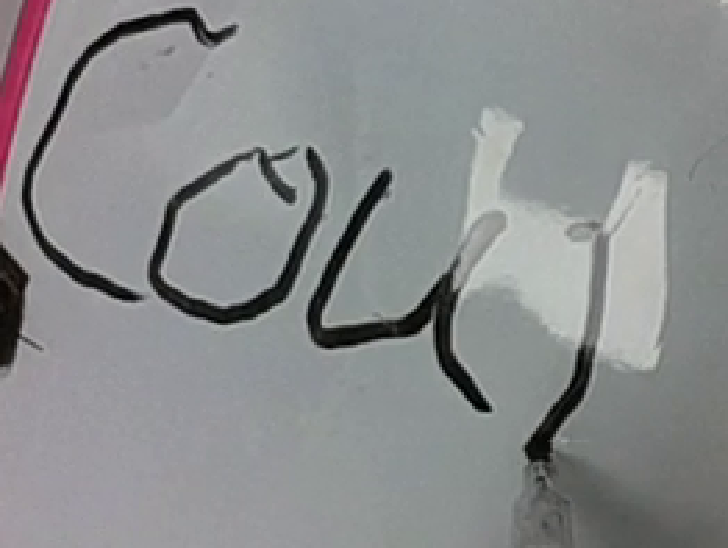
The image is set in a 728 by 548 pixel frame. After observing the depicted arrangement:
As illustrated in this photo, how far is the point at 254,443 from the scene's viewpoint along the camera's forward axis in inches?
6.08

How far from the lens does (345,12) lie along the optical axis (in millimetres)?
143

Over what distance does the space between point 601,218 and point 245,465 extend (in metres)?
0.070

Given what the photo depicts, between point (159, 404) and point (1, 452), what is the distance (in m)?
0.041

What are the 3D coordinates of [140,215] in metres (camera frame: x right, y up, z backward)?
(-0.038, 0.010, -0.160)

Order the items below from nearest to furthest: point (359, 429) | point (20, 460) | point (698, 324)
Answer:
point (698, 324), point (359, 429), point (20, 460)

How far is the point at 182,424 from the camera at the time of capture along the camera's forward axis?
0.523ft

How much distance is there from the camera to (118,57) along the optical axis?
0.159 metres

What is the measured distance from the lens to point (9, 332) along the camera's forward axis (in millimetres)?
170

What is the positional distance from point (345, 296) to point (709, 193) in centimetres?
5.6

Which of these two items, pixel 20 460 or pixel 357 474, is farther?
pixel 20 460

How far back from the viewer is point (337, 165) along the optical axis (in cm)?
14.5

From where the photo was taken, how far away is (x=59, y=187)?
16.5 centimetres

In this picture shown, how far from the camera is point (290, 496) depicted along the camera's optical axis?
0.501 ft

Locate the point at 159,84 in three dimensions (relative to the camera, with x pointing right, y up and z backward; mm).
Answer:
(-35, 31, -156)

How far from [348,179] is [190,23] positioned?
0.126 feet

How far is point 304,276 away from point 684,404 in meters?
0.061

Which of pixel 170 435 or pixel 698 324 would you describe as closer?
pixel 698 324

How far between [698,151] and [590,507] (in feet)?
0.177

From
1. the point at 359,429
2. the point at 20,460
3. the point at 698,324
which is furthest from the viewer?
the point at 20,460

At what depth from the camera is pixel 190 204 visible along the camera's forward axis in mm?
156

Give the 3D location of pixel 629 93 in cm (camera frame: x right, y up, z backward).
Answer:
(3.7, 2.5, -12.8)
